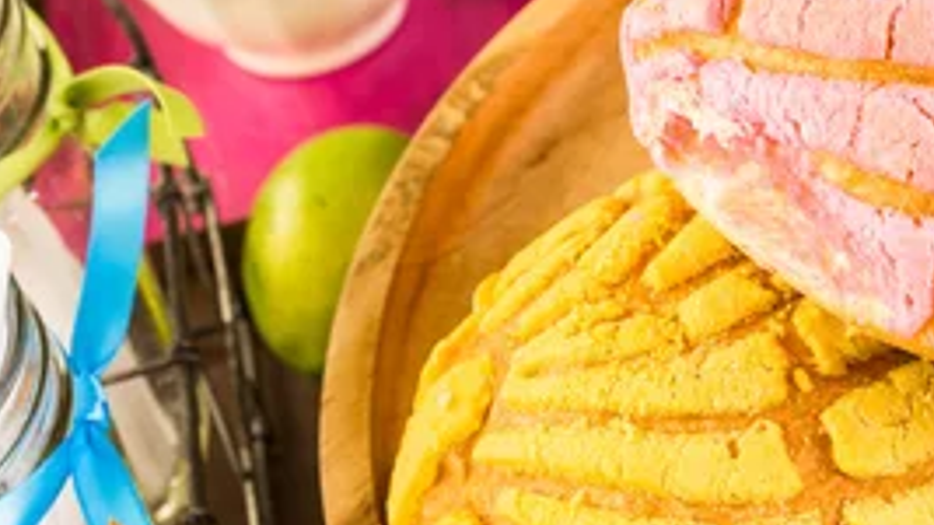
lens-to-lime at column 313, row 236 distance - 61 cm
